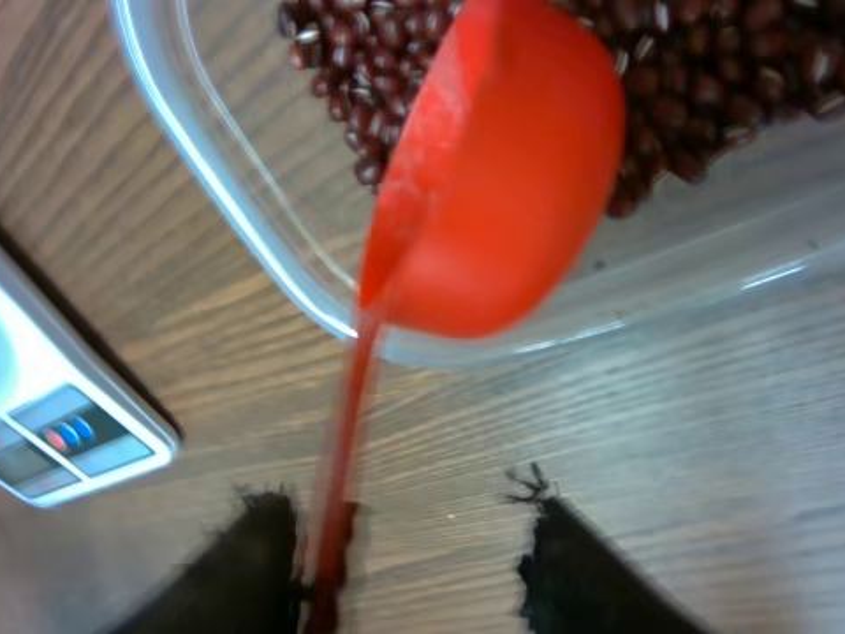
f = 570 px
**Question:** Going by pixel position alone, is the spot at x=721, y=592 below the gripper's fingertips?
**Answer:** yes

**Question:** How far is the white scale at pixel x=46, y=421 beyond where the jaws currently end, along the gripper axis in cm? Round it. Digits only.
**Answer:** 17

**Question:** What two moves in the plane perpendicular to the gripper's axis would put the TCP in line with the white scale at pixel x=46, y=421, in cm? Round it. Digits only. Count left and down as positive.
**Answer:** [19, 10]

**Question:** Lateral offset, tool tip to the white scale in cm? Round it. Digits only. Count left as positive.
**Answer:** 19

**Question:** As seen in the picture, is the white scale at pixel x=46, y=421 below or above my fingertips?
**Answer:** above

